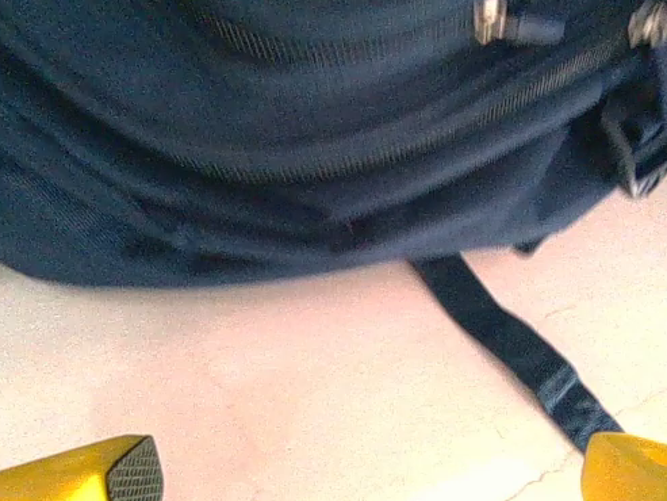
the surface at (587, 247) vs the surface at (386, 347) nearer: the surface at (386, 347)
3D distance between the surface at (356, 299) and the surface at (587, 247): 0.136 m
farthest of the surface at (434, 161) and the surface at (200, 280): the surface at (200, 280)
real distance the surface at (66, 20) to the surface at (434, 161): 0.102 m
